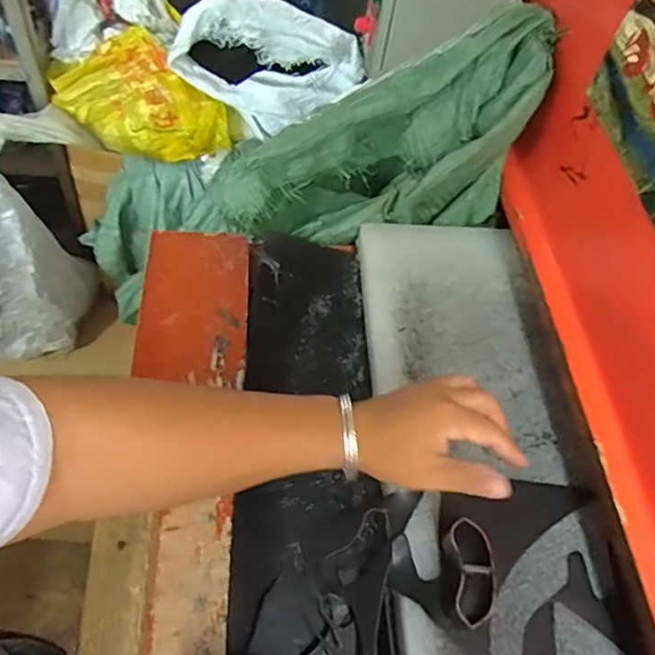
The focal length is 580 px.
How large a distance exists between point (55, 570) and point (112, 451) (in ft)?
3.583

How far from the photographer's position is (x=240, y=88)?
4.127 ft

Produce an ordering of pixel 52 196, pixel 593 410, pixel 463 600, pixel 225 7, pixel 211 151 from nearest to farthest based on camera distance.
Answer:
pixel 463 600, pixel 593 410, pixel 225 7, pixel 211 151, pixel 52 196

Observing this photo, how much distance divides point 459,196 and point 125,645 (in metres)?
0.562

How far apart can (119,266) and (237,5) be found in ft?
2.073

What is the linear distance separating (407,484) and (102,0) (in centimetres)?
121.4

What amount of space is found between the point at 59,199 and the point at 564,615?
1.462m

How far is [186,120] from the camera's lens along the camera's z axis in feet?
4.292

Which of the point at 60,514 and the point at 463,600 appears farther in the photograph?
the point at 463,600

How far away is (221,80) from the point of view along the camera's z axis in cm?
124.5

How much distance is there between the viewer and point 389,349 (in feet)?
1.985

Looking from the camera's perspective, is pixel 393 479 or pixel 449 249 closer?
pixel 393 479

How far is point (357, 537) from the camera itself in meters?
0.517

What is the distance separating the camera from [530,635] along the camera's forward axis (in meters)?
0.466

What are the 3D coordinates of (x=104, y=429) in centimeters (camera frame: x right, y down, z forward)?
(-13.6, 6.2, 36.4)

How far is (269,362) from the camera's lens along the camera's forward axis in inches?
23.64

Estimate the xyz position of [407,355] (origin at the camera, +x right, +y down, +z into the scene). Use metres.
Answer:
(0.084, 0.029, 0.602)

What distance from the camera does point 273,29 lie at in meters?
1.163

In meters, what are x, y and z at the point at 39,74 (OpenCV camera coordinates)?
(-0.587, -0.517, 1.196)

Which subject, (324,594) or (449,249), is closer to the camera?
(324,594)

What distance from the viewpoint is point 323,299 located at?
0.662m

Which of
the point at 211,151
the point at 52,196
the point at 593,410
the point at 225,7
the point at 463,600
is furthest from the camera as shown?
the point at 52,196

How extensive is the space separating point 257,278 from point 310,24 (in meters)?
0.794
